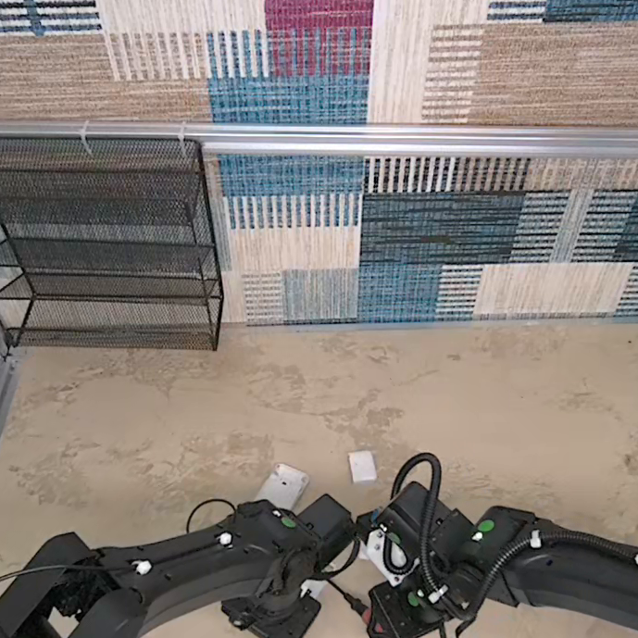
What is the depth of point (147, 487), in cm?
103.8
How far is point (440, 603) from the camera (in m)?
0.653
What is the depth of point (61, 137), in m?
0.940
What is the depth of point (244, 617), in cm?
79.7
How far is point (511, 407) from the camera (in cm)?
112.5
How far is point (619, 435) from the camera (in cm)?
109.4
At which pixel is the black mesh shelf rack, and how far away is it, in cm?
(78, 244), 112.5 cm
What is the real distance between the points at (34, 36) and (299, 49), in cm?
32.9
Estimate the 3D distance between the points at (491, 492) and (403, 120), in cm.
54.4
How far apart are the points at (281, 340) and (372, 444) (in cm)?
27.4
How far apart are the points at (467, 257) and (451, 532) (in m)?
0.625
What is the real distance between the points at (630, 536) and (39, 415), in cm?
91.0
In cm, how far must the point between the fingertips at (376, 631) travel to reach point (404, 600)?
11.4
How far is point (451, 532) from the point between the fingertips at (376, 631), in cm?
22.4
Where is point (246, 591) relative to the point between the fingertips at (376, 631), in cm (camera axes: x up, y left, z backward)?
11.1, 13.6, 22.2
